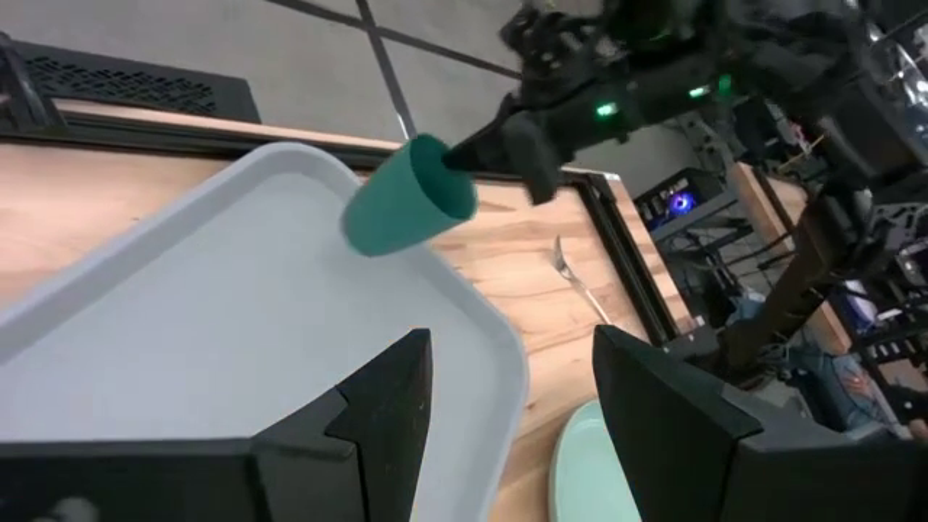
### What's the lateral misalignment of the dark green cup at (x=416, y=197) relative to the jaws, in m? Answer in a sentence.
In the left-right direction, the dark green cup at (x=416, y=197) is displaced from the claw by 0.051 m left.

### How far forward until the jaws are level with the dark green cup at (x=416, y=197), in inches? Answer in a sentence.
For the fingertips to be even with the dark green cup at (x=416, y=197), the arm must advance 10.5 in.

